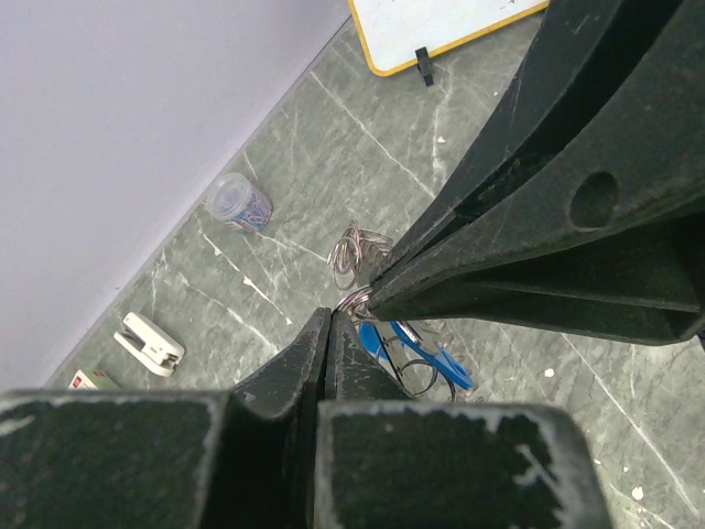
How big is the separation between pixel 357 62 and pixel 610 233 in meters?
0.59

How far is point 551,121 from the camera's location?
0.08 metres

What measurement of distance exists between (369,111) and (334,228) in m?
0.16

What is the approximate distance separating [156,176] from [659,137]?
0.62 metres

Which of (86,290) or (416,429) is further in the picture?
(86,290)

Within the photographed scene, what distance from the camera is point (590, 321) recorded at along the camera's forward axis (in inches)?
4.42

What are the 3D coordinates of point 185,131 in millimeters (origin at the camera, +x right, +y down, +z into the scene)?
(-222, -182, 576)

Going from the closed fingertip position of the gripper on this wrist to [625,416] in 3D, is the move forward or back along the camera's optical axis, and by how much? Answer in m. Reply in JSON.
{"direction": "forward", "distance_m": 0.163}

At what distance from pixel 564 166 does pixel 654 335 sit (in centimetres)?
6.4

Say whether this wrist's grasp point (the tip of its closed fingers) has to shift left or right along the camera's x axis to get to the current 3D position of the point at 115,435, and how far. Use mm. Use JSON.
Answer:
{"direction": "left", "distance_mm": 19}

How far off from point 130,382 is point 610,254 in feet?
1.87

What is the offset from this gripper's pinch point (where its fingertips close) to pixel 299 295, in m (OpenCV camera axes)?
(-0.059, 0.013, 0.326)

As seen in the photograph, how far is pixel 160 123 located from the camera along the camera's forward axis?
0.55 m

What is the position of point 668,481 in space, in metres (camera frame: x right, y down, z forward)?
(0.214, 0.145, 0.289)

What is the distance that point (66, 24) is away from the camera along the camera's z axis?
0.43 metres

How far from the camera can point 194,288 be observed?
1.799 feet

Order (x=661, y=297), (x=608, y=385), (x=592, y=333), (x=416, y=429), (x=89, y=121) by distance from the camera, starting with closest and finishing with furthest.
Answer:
(x=416, y=429)
(x=661, y=297)
(x=592, y=333)
(x=608, y=385)
(x=89, y=121)

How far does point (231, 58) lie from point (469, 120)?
1.063ft

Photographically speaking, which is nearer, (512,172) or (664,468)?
(512,172)

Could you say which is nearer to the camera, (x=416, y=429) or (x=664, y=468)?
(x=416, y=429)

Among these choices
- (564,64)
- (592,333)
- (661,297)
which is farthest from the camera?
(592,333)

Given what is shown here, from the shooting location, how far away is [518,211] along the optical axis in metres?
0.08

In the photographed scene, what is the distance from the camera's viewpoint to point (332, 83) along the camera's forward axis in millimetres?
587

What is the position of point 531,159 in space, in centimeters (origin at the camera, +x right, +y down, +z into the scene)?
(3.5, -2.1, 8.4)

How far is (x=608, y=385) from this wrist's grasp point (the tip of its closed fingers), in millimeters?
270

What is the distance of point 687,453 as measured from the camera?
290 millimetres

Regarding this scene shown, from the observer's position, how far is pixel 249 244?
1.761ft
